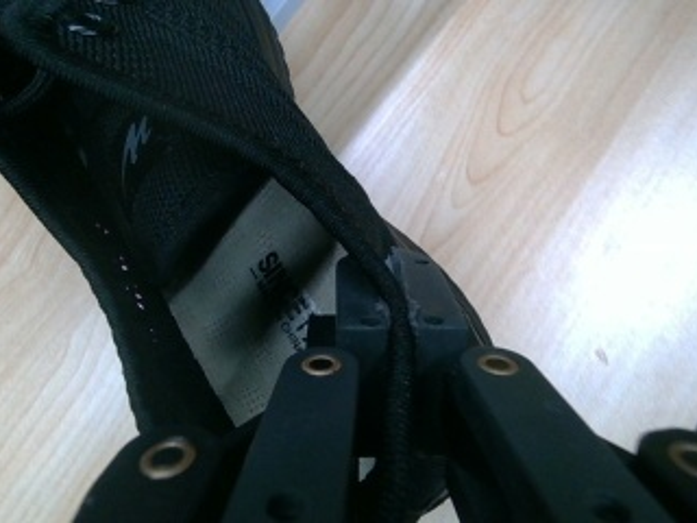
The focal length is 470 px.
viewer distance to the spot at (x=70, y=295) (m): 0.239
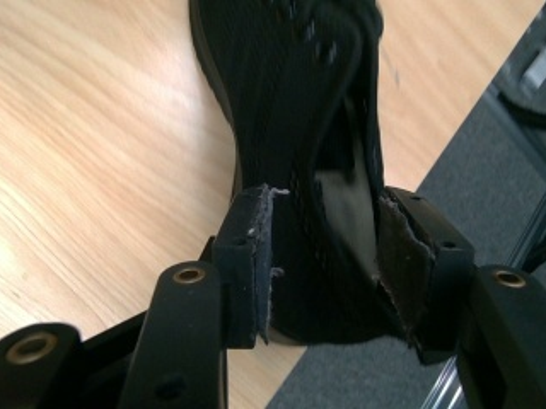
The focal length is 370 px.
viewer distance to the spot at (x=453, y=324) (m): 0.075
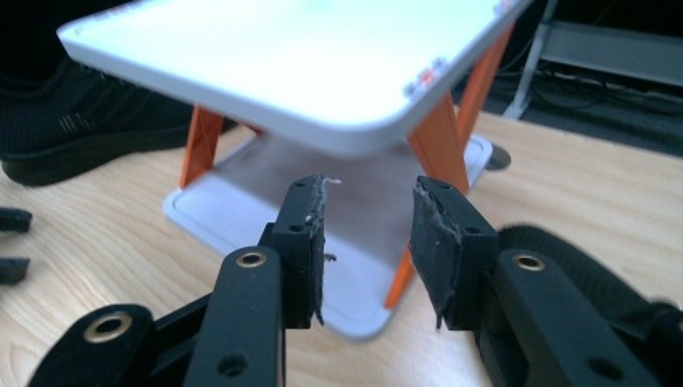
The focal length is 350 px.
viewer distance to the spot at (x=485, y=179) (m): 0.346
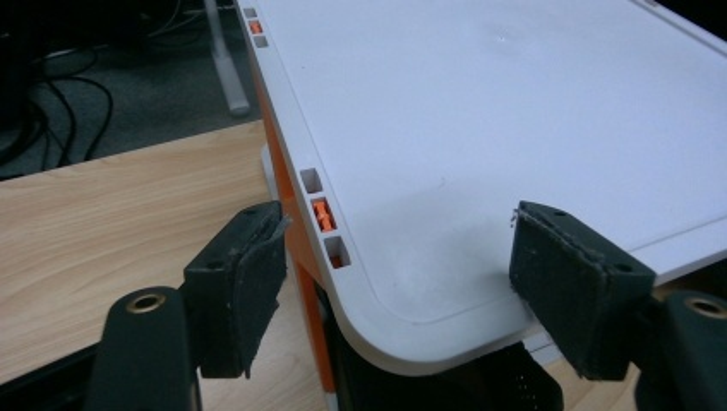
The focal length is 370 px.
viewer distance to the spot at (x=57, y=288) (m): 0.255
